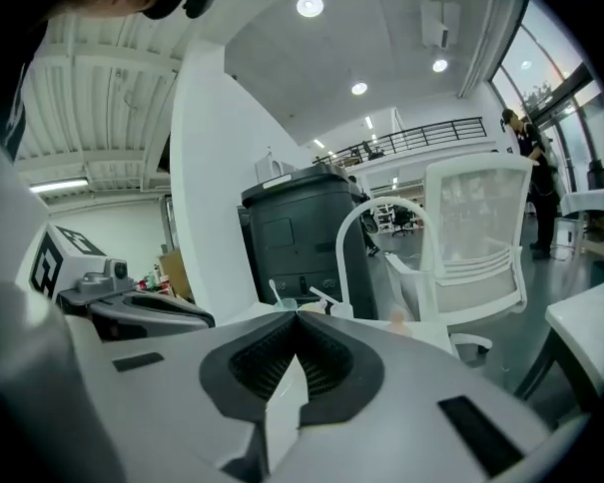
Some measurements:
Operator: Tell me how far into the scene the surface at (385, 203) sits, measured from the camera.
Robot: Approximately 0.8 feet
Operator: What distance is the surface at (258, 135) from the camera at?
Robot: Approximately 6.5 feet
Operator: What's the length of the vector from the surface at (385, 203) to the surface at (258, 135)?
Robot: Approximately 8.2 feet
Operator: Tell me how far it is between the surface at (420, 240) and the surface at (340, 195).
Robot: Approximately 13.1 feet
